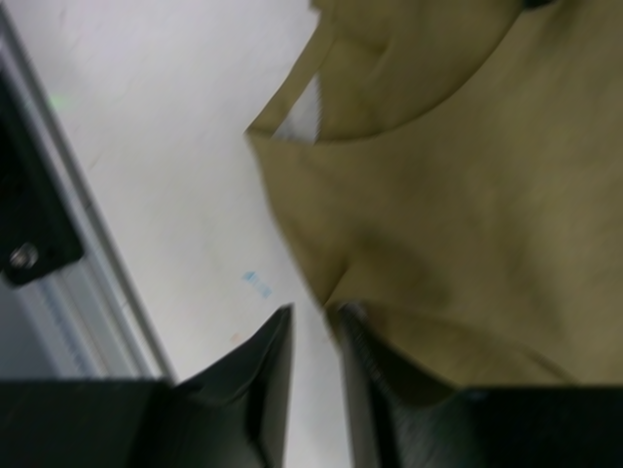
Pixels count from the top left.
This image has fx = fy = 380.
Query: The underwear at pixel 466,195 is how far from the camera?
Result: 5.6 inches
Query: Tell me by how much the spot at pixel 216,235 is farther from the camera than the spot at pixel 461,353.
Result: 1.3 inches
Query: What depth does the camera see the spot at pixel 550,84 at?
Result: 4.9 inches
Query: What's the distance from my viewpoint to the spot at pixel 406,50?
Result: 5.4 inches
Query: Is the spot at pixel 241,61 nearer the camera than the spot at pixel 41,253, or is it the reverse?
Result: the spot at pixel 241,61
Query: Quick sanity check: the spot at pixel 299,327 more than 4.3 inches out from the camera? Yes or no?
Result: yes
